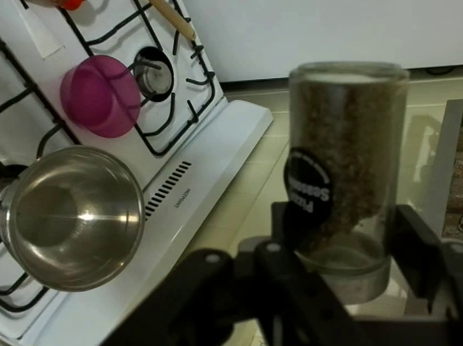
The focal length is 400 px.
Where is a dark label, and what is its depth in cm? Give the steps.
Location: (305, 173)
Opposite edges: (308, 152), (308, 222)
Size in the image = 222 - 152 = 70 px
Real size ≈ 2.6 cm
Distance from the camera = focal length · real size / size in the image = 400 · 2.6 / 70 = 14.9 cm
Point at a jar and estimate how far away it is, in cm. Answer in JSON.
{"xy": [347, 93], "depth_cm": 12.3}
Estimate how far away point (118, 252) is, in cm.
53.7
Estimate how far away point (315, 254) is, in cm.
14.6
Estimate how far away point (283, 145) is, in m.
0.808
